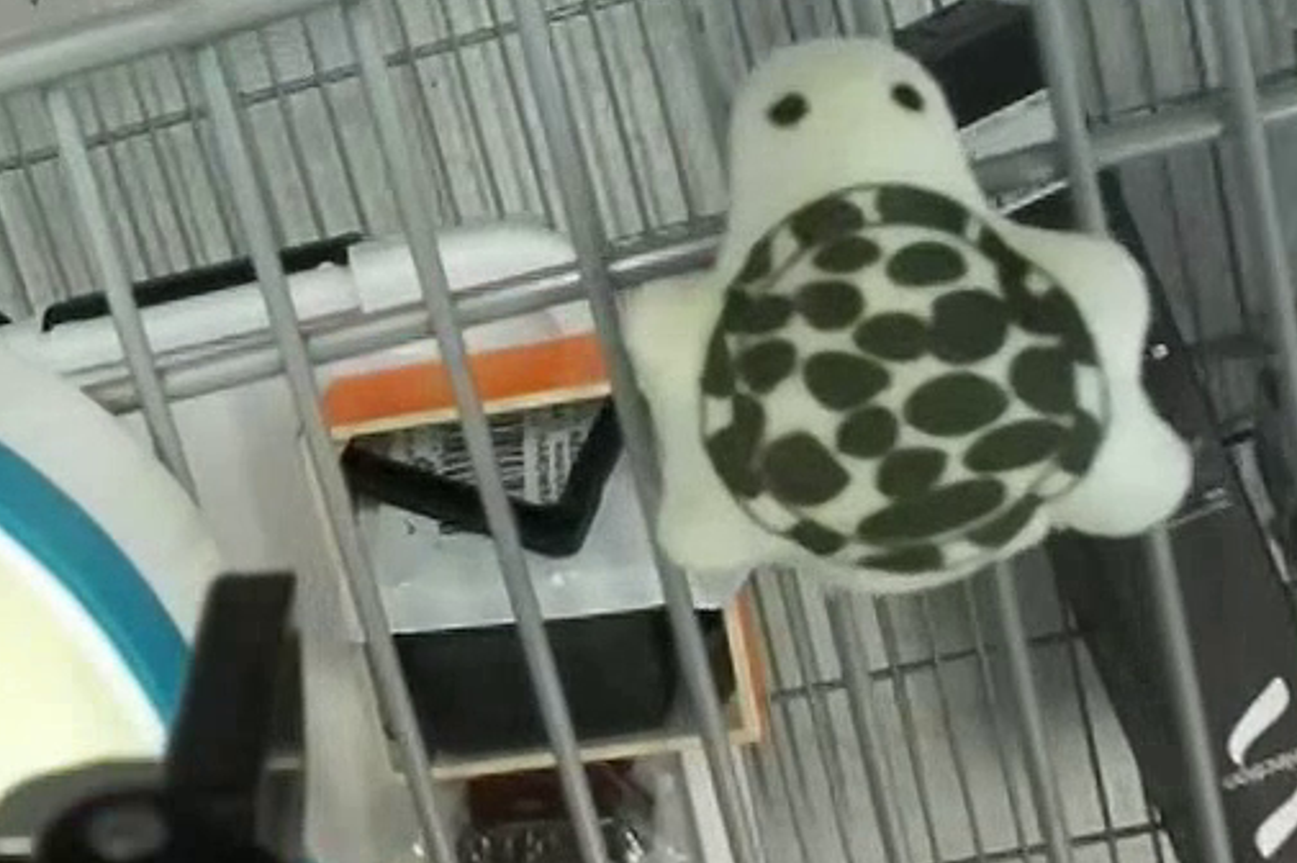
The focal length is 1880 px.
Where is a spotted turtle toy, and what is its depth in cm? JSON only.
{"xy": [887, 363], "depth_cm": 20.0}
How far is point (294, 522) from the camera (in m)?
0.663
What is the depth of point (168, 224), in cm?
93.2
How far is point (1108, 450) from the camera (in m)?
0.202
